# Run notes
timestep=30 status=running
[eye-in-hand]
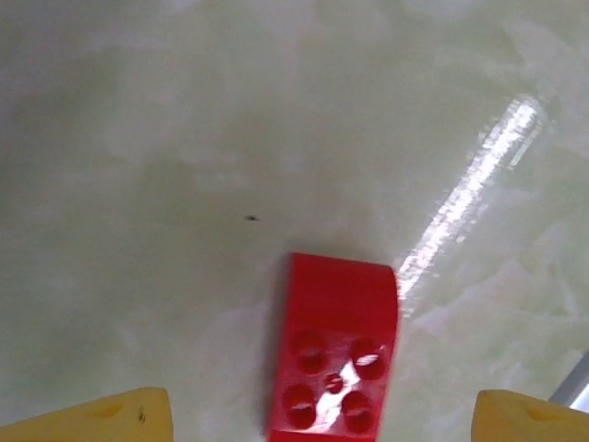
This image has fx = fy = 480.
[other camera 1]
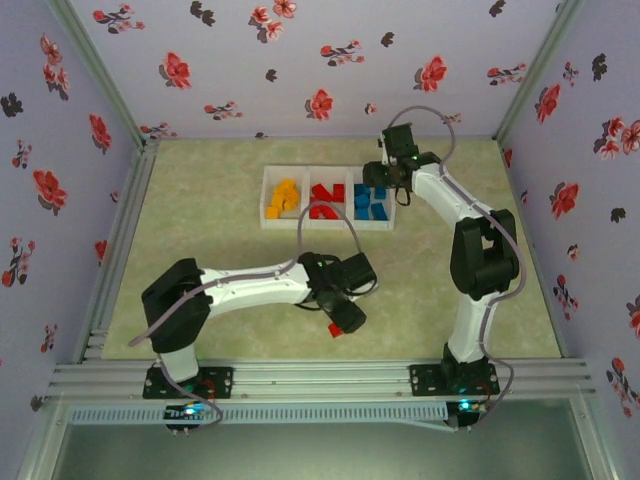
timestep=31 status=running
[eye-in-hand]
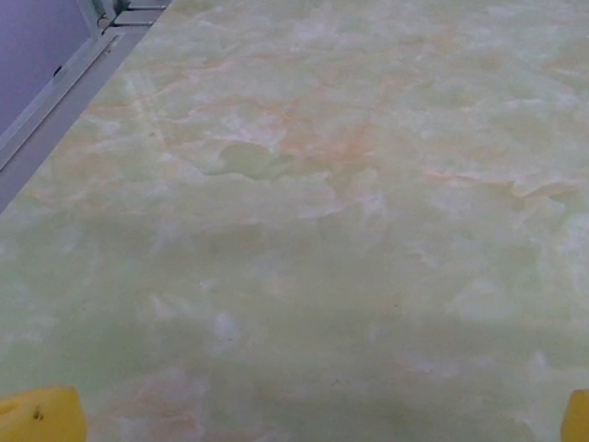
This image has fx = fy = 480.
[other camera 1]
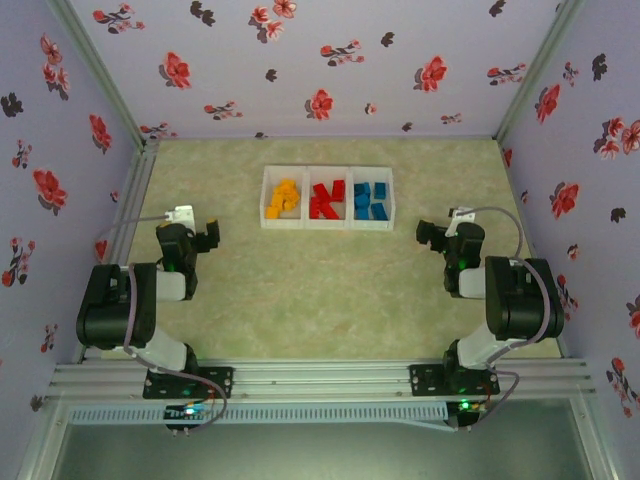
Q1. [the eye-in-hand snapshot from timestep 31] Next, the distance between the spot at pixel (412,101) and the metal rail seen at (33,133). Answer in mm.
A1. I get 239 mm.

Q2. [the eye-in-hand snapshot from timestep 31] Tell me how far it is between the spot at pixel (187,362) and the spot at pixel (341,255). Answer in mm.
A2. Looks like 75 mm.

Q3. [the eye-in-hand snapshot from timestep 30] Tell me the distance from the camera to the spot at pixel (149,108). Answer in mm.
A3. Maybe 139 mm.

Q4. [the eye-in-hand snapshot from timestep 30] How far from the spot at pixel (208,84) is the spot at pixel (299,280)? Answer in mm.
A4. Roughly 61 mm.

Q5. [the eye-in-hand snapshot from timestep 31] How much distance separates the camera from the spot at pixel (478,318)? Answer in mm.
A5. Depth: 179 mm.

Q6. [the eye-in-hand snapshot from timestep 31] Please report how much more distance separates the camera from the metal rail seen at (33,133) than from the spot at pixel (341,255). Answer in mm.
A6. Estimated 111 mm.

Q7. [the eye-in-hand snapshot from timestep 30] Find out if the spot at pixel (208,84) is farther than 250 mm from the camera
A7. No

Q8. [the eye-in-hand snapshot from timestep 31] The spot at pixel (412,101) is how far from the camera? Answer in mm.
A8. Roughly 276 mm.

